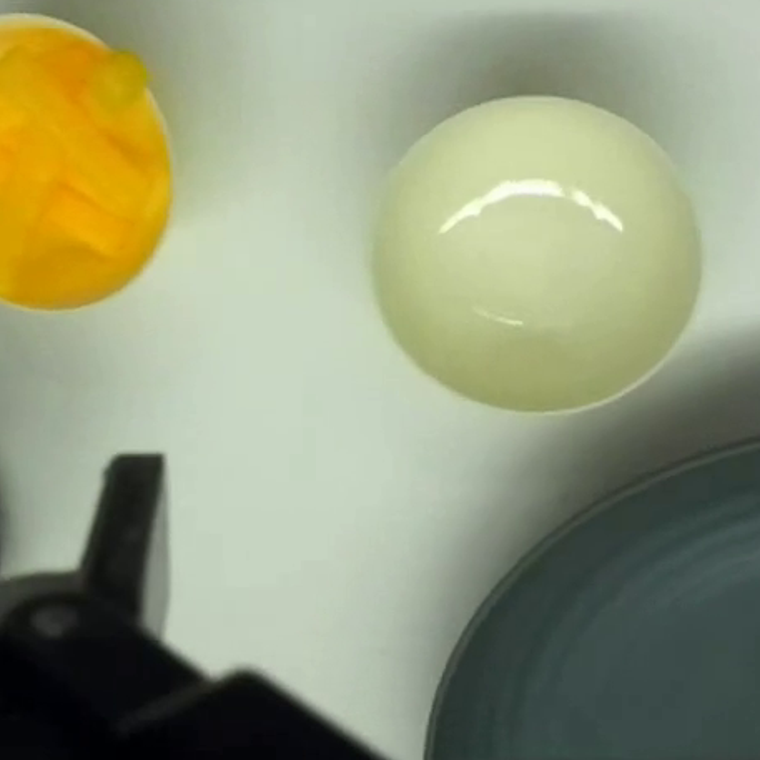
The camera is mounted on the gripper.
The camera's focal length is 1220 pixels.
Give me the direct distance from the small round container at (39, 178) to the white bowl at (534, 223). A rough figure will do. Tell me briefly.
About 138 mm.
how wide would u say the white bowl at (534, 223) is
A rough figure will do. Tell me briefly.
Around 87 mm, I'd say.
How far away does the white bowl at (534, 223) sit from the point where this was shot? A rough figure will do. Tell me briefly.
Maybe 343 mm.
